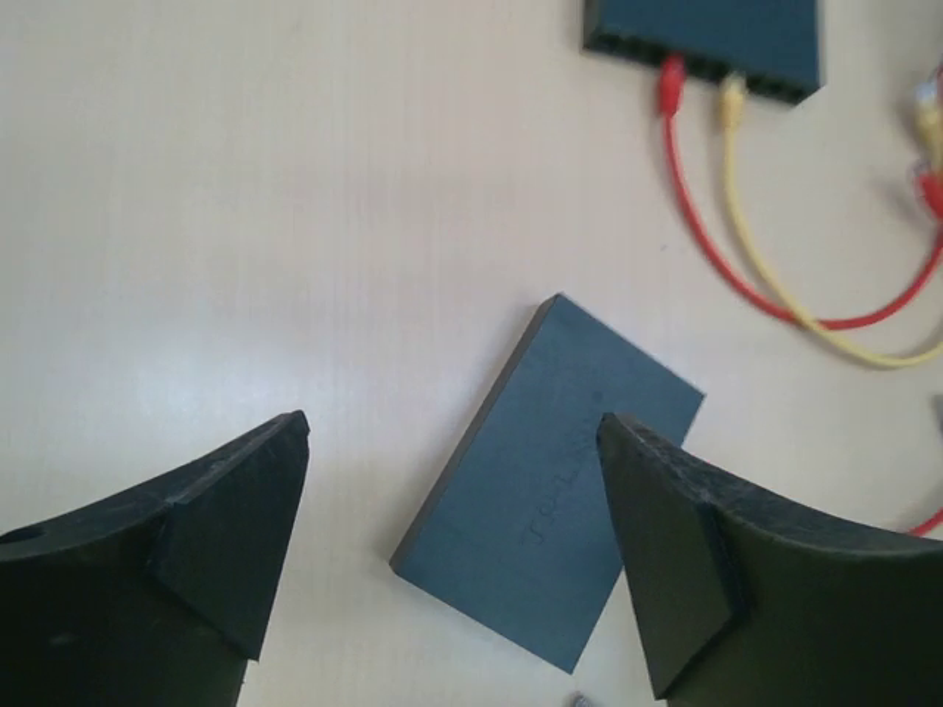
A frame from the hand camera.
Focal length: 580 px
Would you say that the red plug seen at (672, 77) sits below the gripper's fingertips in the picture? Nope.
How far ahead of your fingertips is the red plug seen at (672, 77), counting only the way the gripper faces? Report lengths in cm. 26.5 cm more.
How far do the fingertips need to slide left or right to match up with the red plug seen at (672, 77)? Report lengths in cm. Something like 12.4 cm right.
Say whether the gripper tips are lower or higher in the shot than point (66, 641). The gripper tips are higher in the shot.
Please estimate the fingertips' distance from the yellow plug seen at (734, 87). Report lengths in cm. Looks like 31.8 cm.
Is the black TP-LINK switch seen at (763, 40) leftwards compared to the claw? Nope
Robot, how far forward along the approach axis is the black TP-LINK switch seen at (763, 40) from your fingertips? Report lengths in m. Around 0.294 m forward.
